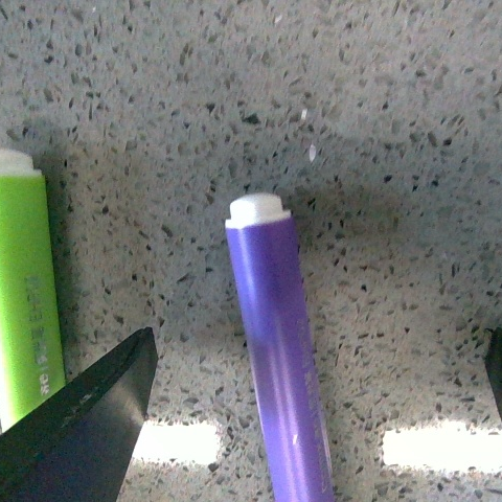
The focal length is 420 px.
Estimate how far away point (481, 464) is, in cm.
10.8
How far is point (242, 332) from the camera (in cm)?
10.8
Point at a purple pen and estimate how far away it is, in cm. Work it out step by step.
Position in the image: (263, 241)
Endpoints: (250, 355), (312, 344)
Span in pixels = sqrt((312 - 250)**2 + (355 - 344)**2) = 63 px
Real span ~ 1.5 cm
Distance from the camera = focal length * real span / span in pixels = 420 * 1.5 / 63 = 10.0 cm
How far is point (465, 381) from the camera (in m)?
0.10
